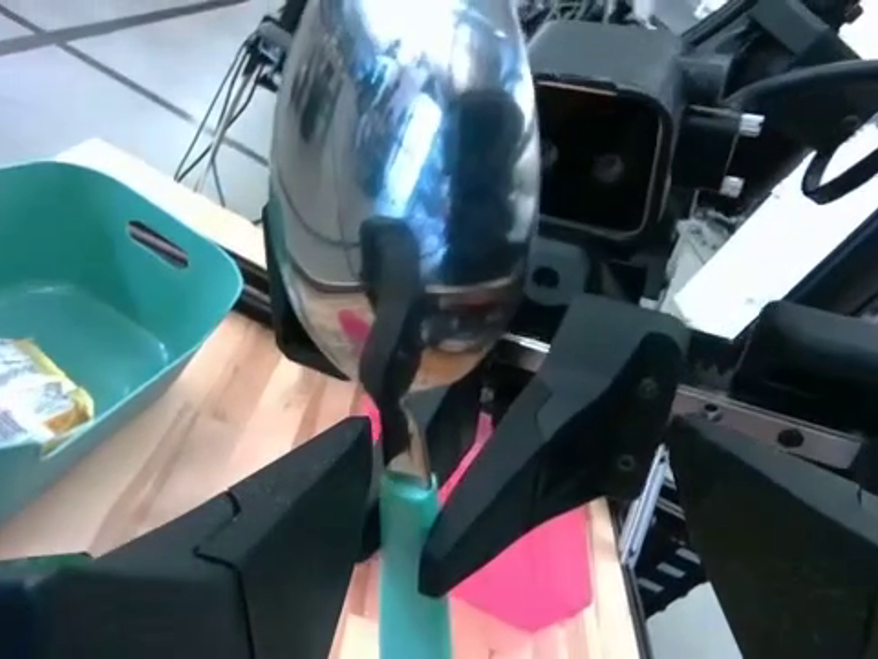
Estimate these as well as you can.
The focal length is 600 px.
**Question:** Which side would I find the teal plastic handle seen at (416, 614) on relative to my fingers, left or right?
**Answer:** Confirmed: left.

**Question:** Going by the picture from the wrist, should the gripper shift up or shift down to point at the teal plastic handle seen at (416, 614)?
**Answer:** Shift down.

